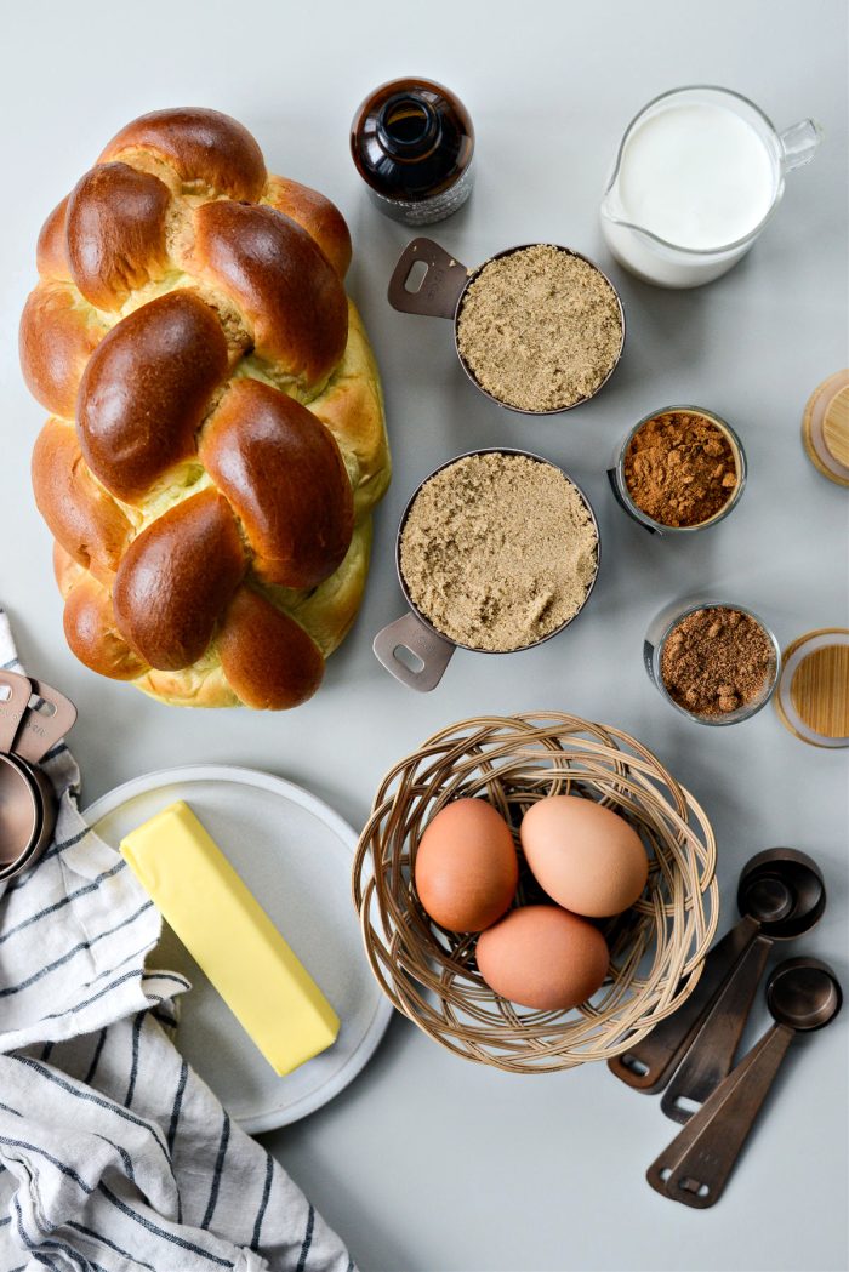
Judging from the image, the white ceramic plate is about 158 mm long.
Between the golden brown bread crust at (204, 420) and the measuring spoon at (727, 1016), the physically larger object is the golden brown bread crust.
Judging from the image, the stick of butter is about 123 mm long.
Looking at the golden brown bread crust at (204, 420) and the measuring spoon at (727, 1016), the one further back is the measuring spoon.
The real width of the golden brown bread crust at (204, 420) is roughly 129 mm.
